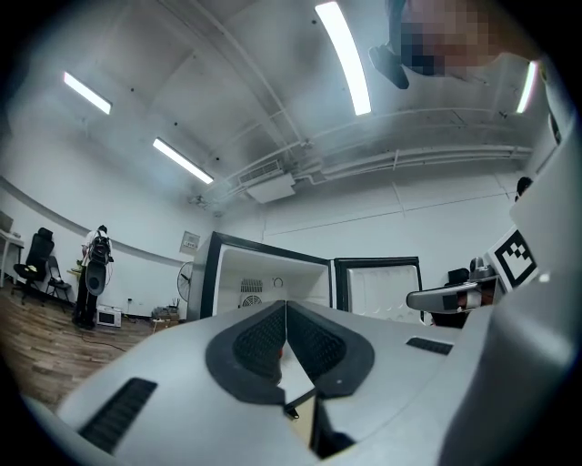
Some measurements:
estimated depth of the point at <285, 212>: 9.6 feet
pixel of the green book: Not in the image
depth reading for the fridge at pixel <264, 282>: 1.7 feet
